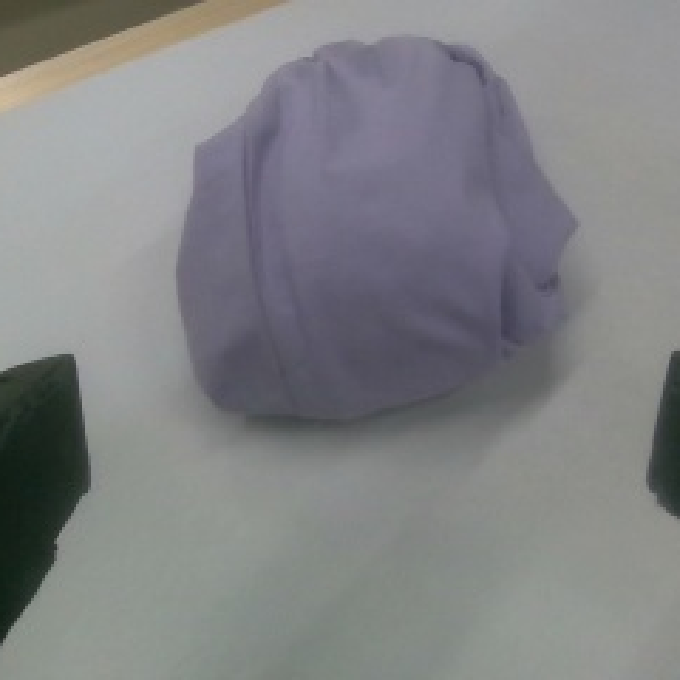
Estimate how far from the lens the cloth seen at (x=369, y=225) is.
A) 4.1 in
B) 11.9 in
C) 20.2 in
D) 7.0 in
D)
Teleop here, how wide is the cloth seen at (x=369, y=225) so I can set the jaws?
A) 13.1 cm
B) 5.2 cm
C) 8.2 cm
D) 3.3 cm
A)
